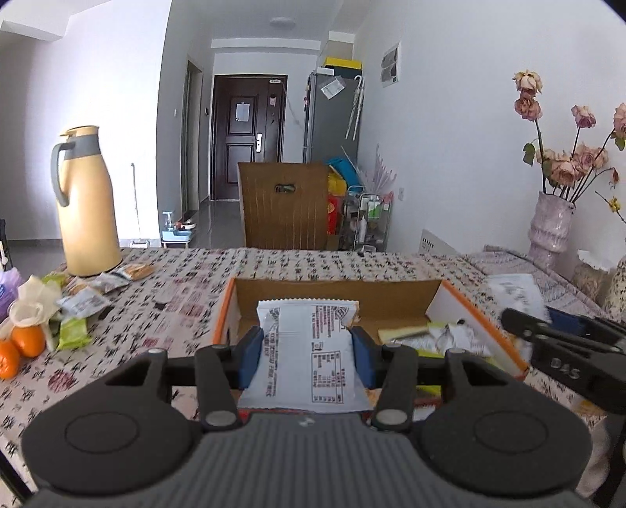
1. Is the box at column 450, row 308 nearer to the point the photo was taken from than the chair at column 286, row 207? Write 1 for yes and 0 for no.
1
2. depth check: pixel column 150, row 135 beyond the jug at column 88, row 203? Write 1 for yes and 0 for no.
1
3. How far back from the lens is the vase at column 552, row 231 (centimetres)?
Around 57.6cm.
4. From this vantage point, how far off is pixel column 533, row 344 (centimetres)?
That's 14.3cm.
